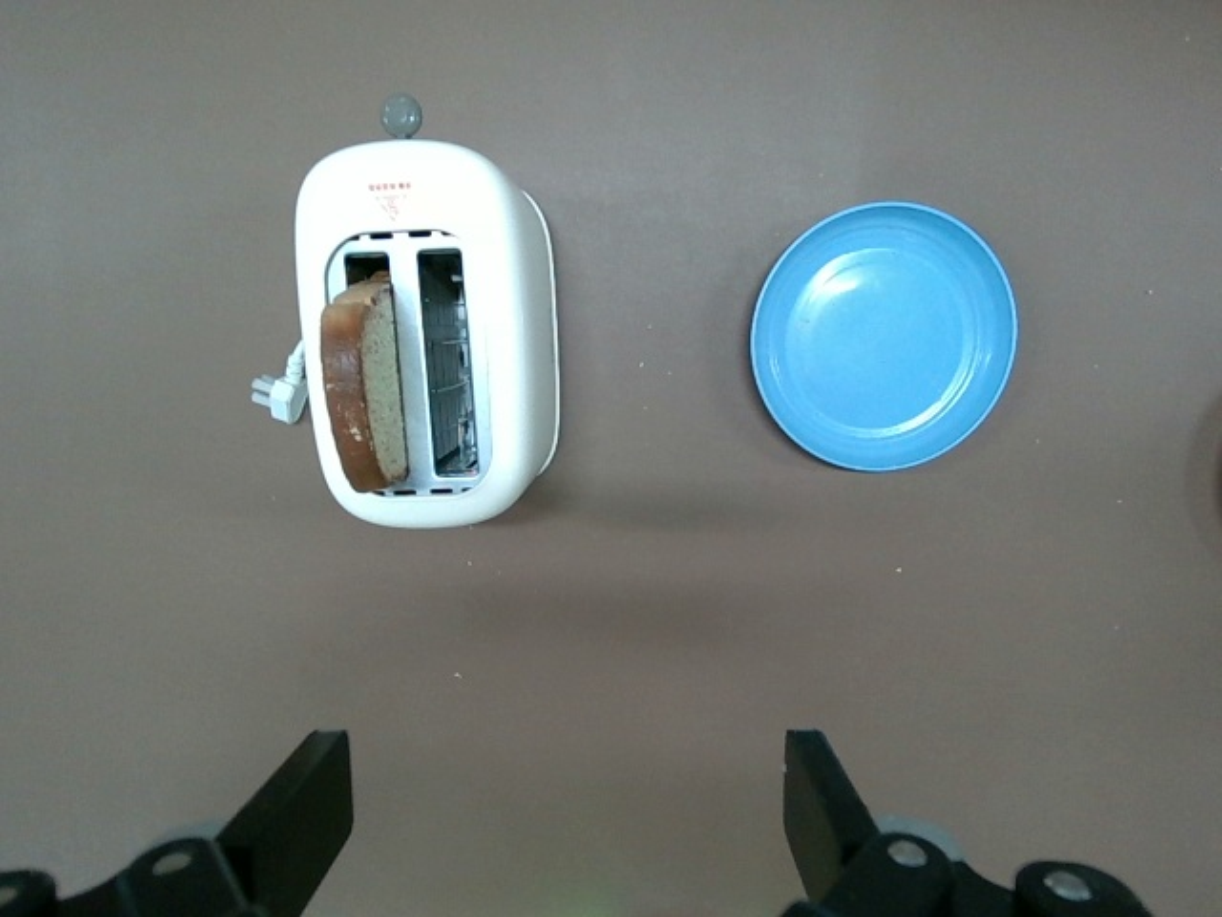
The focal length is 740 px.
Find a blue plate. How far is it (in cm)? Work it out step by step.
Pixel: (884, 329)
Opposite edges: (788, 433), (981, 240)
Span in the image = sqrt((981 - 788)**2 + (433 - 240)**2) = 273 px
Physical span ~ 19.6 cm
Depth = focal length * physical span / span in the image = 740 * 19.6 / 273 = 53.1 cm
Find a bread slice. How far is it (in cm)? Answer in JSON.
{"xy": [363, 383], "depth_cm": 35.8}
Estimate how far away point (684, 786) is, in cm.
64.6
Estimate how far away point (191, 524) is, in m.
0.611
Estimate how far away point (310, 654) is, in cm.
63.0
